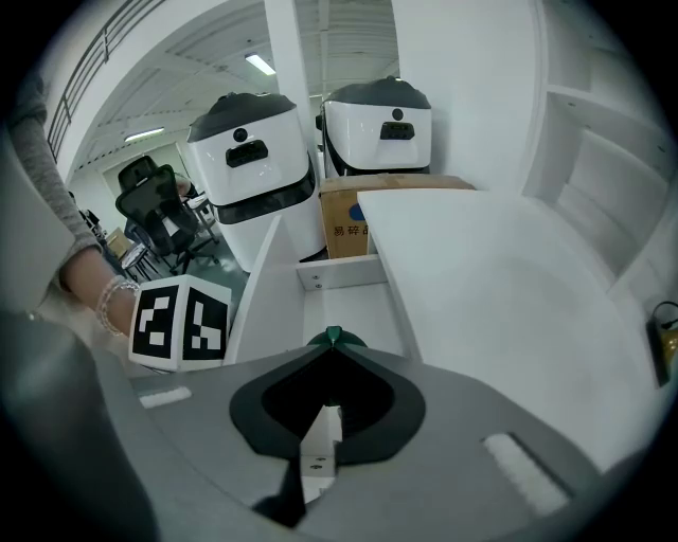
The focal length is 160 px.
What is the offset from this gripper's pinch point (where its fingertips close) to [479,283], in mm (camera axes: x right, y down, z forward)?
(128, -39, 2)

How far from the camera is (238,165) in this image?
0.51 metres

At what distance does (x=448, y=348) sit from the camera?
0.08 metres

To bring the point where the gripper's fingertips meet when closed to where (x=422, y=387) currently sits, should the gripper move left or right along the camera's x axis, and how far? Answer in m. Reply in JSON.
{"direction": "right", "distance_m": 0.043}

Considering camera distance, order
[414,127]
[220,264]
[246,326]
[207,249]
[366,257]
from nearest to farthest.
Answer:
1. [246,326]
2. [366,257]
3. [414,127]
4. [220,264]
5. [207,249]

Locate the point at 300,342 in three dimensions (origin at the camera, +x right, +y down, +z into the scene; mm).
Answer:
(-65, 141, 276)

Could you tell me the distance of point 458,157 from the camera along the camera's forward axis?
591 mm

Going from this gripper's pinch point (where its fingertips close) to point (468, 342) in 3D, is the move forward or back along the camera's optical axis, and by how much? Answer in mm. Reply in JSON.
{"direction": "back", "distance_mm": 26}

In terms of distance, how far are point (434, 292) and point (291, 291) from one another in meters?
0.23

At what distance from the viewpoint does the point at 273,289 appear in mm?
202

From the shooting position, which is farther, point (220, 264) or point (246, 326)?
point (220, 264)

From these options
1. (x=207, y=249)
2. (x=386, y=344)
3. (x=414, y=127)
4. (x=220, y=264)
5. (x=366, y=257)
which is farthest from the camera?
(x=207, y=249)

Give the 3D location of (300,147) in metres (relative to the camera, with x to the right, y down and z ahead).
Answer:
(-0.151, -0.505, 0.583)

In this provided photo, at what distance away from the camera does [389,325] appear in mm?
291

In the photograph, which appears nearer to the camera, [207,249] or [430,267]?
[430,267]

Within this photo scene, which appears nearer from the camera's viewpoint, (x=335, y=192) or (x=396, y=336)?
(x=396, y=336)

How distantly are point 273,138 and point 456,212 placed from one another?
2.181ft

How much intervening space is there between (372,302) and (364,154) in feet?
2.12

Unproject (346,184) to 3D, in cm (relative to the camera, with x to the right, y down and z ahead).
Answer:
(3.8, -27.5, 50.6)

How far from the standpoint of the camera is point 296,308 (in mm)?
284

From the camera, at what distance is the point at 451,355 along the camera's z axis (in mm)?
78

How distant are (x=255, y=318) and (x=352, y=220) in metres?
0.49

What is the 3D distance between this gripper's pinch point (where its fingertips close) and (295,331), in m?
0.17

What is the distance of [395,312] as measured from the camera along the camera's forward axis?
0.31 m

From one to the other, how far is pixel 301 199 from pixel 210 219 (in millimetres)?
1963

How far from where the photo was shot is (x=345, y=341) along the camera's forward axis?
110mm
